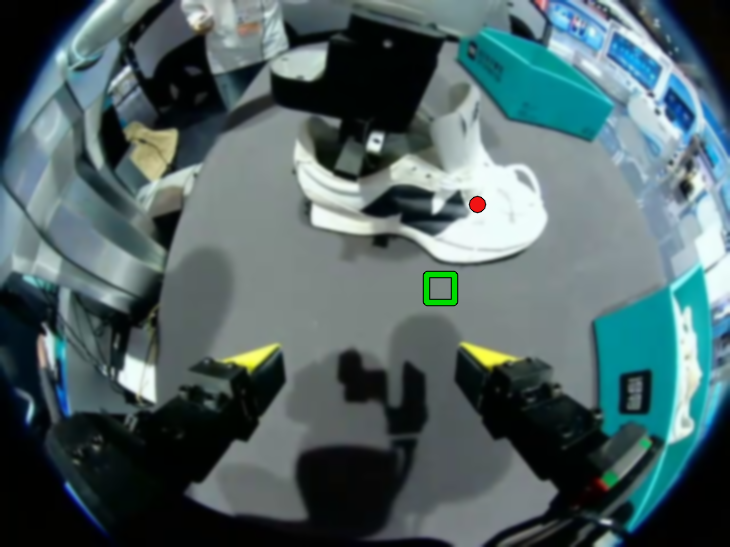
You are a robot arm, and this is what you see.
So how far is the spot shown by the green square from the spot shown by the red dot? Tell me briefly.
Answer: Just about 3.9in.
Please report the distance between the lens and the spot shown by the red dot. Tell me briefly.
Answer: Close to 9.3in.
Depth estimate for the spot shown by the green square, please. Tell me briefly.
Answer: Around 9.8in.
